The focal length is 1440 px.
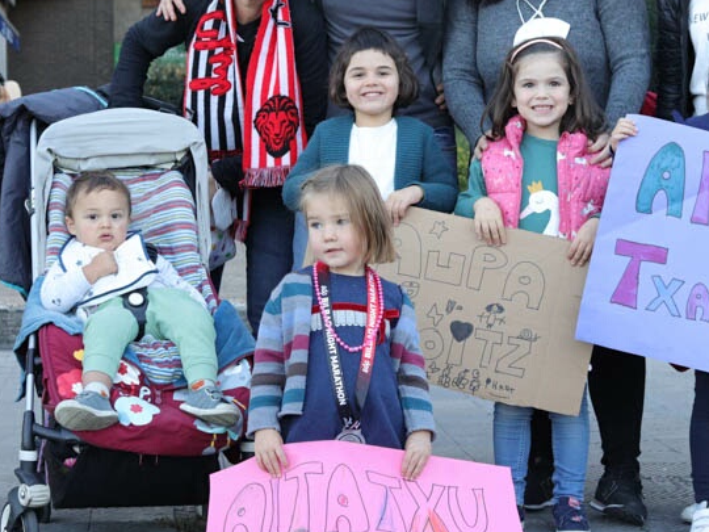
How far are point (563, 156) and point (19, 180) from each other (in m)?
1.81

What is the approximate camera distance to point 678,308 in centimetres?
438

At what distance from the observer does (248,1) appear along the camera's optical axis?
16.3 ft

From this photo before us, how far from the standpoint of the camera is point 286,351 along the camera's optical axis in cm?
403

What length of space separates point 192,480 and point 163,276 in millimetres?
687

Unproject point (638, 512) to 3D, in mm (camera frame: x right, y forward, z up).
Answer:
(914, 4642, -794)

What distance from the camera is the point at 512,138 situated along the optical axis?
451cm

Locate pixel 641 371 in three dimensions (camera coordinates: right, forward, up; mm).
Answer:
(959, 4805, -351)

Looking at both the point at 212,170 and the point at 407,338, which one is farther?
the point at 212,170

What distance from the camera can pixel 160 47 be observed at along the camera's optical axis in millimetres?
5082

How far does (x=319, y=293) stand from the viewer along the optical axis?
402 cm

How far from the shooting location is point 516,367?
14.8 ft

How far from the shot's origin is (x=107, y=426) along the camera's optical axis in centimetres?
406

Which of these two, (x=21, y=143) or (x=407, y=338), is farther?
(x=21, y=143)

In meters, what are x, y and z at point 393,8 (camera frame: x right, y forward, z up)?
(0.13, 4.99, 0.90)

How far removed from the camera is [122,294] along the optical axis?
14.5ft

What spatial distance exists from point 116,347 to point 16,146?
3.22 feet

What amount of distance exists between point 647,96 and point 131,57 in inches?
70.7

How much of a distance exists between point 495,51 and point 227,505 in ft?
6.00

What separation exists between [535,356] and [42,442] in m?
1.55
